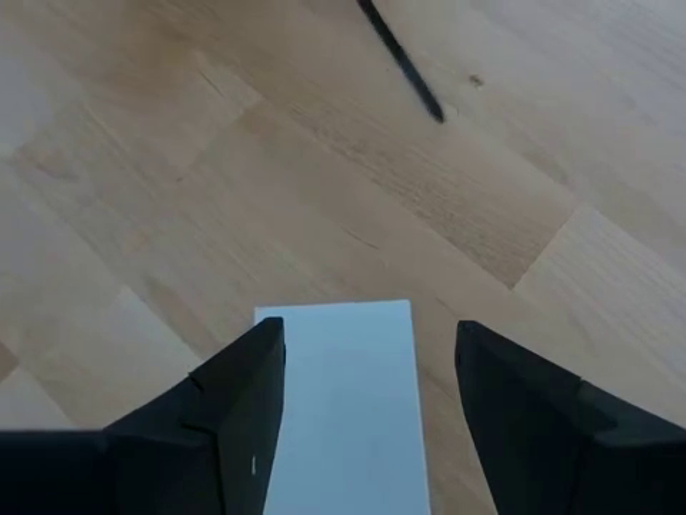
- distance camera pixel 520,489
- About 7.7 centimeters from the camera.
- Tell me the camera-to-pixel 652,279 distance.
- Somewhere near 16.1 centimeters.
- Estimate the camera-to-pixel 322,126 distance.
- Maybe 18.2 centimeters.
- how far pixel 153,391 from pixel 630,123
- Looks like 19.9 centimeters.
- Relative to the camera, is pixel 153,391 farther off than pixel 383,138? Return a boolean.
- False
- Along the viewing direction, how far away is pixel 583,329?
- I'd estimate 15.7 centimeters.
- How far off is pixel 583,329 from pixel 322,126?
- About 11.8 centimeters apart.
